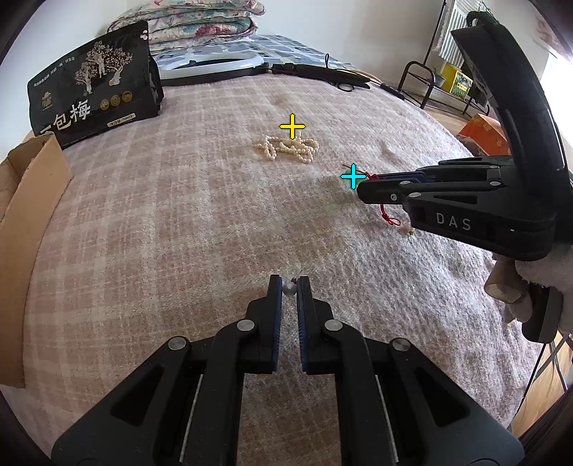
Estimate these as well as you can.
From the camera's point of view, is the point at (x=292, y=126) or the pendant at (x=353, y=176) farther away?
I think the point at (x=292, y=126).

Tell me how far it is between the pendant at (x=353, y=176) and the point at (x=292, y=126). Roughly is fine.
The distance is about 101 mm.

